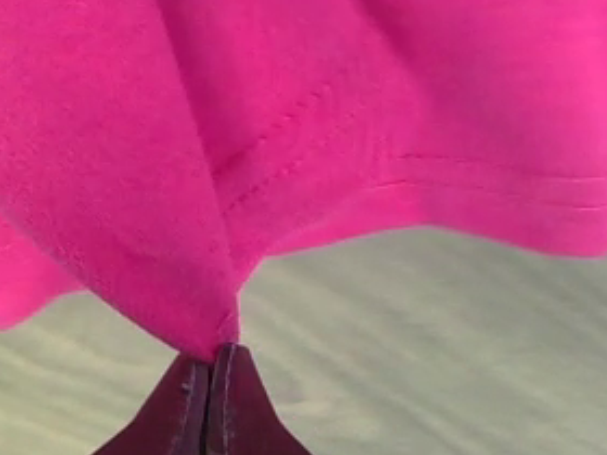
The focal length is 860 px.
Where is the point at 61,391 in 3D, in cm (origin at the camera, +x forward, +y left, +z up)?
(20.9, 6.0, -4.1)

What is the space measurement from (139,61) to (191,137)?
0.016 metres

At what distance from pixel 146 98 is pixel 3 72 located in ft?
0.075

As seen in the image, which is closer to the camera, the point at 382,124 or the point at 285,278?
the point at 382,124

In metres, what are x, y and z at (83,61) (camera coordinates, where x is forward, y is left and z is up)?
(0.134, 0.035, 0.026)

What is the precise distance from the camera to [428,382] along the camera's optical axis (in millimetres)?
235

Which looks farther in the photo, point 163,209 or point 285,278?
point 285,278

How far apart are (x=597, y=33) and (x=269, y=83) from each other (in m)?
0.059

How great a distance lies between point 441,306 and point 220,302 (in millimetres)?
77

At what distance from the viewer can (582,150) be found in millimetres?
167

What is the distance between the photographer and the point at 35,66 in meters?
0.132

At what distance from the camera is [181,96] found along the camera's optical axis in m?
0.143

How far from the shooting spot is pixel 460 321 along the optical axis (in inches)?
8.70

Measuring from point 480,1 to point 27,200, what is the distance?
8.5cm

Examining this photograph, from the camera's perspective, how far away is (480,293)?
215 millimetres

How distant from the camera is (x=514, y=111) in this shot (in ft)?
0.537

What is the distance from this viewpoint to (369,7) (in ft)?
0.509

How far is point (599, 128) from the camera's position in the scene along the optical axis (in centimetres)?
16.5

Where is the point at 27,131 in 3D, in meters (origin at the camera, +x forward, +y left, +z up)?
(0.136, 0.045, 0.016)
